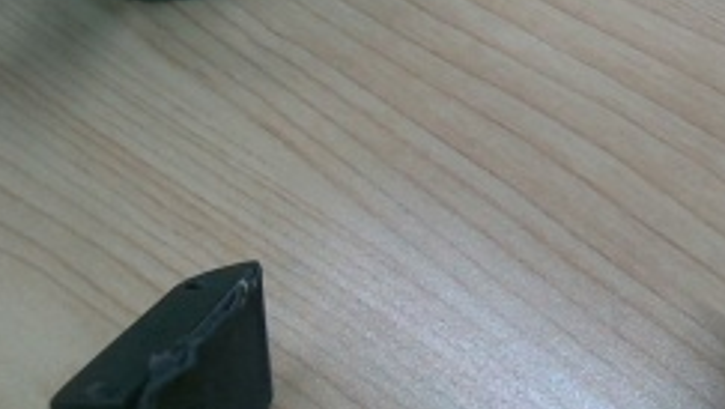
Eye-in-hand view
point column 37, row 317 z distance from camera = 5 inches.
point column 267, row 126 z distance from camera = 5 inches.
point column 111, row 303 z distance from camera = 5 inches.
